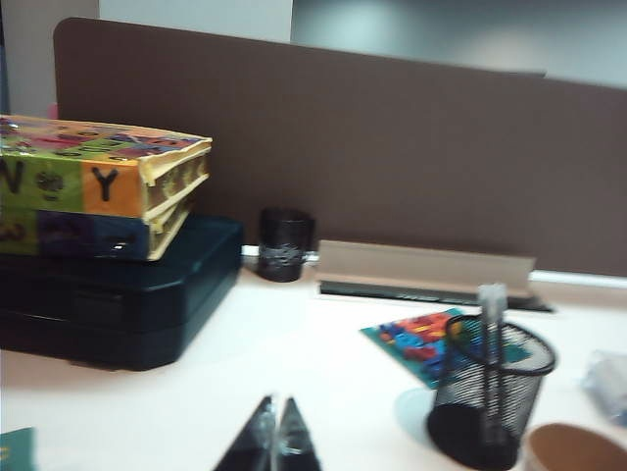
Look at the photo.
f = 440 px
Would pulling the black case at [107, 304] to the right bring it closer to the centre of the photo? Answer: yes
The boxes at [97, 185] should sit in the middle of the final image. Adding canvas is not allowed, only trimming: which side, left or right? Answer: right
